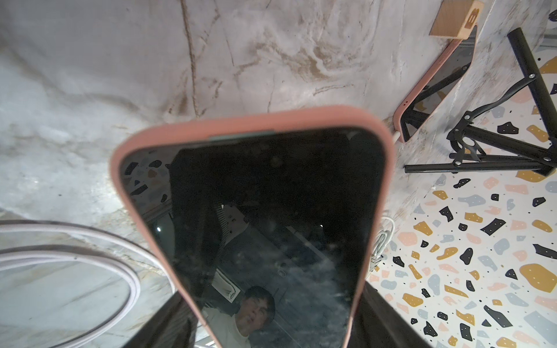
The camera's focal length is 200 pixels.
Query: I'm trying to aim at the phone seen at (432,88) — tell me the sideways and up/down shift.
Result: 0.220 m to the right, then 0.073 m up
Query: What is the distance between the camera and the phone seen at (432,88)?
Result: About 0.273 m
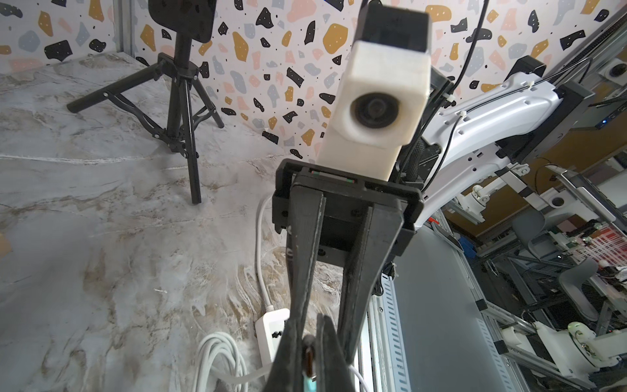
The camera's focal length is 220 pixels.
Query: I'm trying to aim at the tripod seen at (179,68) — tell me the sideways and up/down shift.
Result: 0.214 m to the left, then 0.111 m up
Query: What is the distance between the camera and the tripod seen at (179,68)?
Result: About 0.363 m
